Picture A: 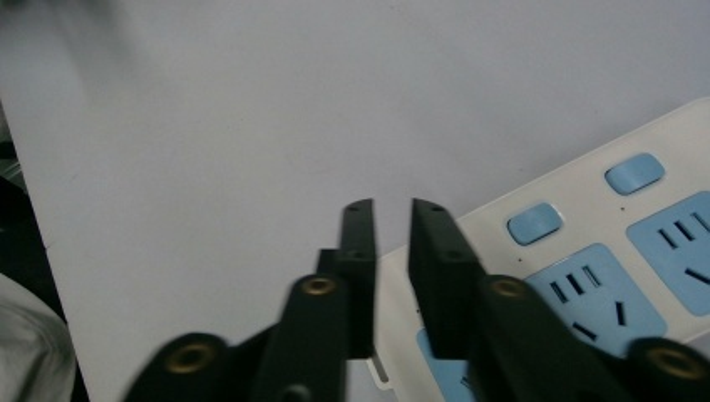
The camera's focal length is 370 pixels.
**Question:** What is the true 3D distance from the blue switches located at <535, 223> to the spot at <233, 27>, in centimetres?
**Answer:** 22.8

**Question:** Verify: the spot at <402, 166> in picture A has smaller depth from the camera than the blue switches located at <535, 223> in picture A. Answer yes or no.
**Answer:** no

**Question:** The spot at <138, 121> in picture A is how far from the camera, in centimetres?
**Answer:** 23.9

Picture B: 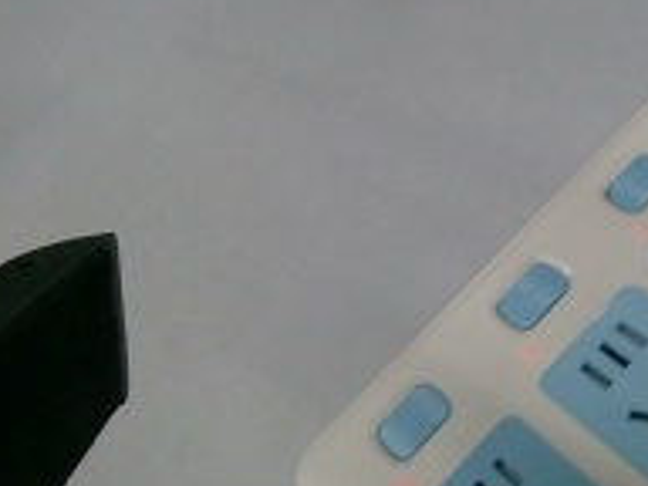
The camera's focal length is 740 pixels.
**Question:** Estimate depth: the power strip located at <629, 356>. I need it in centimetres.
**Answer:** 15.9

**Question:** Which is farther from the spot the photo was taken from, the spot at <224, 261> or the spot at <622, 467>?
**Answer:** spot at <224, 261>

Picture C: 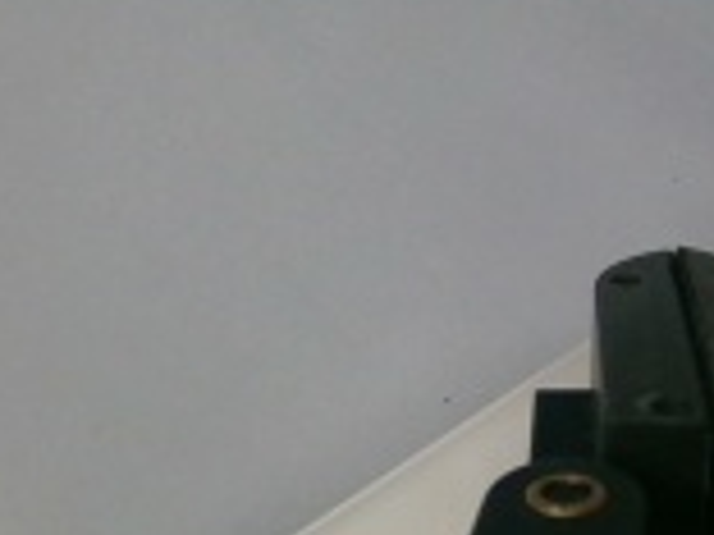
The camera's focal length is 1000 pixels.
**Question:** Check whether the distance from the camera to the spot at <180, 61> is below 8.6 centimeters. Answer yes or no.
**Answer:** no

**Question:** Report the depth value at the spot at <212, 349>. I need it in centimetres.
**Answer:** 16.4

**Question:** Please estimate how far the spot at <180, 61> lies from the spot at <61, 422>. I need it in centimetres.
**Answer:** 6.6

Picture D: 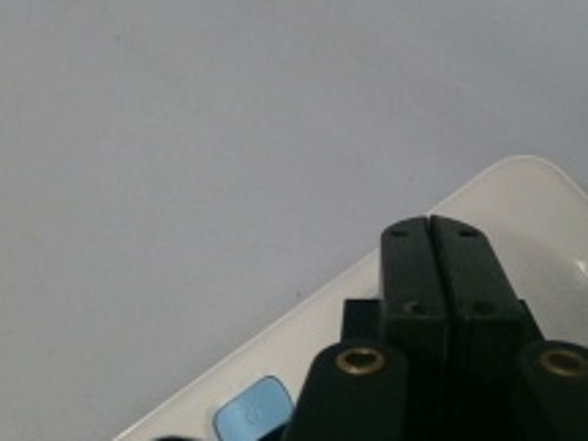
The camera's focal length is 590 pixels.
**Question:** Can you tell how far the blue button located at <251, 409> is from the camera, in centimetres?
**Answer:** 13.5

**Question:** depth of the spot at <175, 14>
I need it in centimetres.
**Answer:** 23.1

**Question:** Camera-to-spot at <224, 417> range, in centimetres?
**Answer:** 13.6

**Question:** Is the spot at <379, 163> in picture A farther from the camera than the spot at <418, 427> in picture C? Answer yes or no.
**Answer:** yes

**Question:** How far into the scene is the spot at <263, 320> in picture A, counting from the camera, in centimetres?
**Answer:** 17.5

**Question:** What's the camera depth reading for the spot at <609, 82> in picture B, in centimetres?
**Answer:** 23.4

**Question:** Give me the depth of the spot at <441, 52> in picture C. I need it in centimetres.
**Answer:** 16.8

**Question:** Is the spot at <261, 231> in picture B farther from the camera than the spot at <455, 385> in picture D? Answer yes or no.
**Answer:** yes

